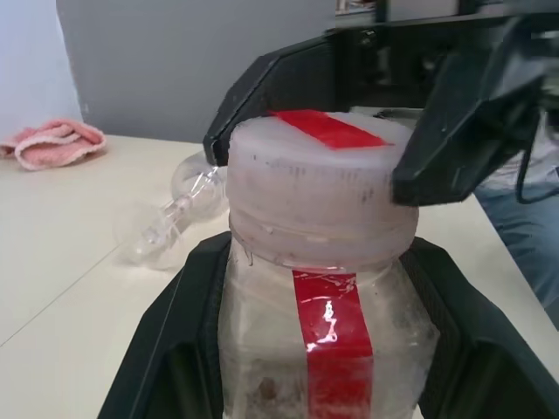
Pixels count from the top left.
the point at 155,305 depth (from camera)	6 cm.
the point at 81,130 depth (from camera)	58 cm.
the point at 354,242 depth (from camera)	6 cm.
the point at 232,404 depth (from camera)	7 cm.
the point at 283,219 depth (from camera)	6 cm.
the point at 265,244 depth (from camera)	7 cm.
